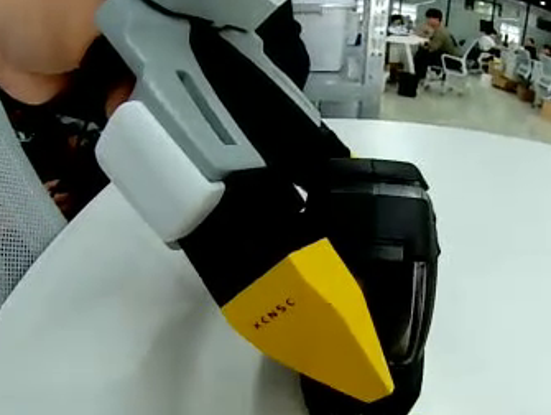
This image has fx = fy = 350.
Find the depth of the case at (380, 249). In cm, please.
It's about 9.0 centimeters away.

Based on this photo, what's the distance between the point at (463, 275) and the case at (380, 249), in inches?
5.2 inches

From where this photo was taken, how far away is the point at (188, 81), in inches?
Approximately 3.9 inches.

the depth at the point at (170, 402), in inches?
About 5.4 inches.

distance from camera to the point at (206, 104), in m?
0.100 meters.

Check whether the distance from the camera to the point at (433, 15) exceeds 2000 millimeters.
Yes

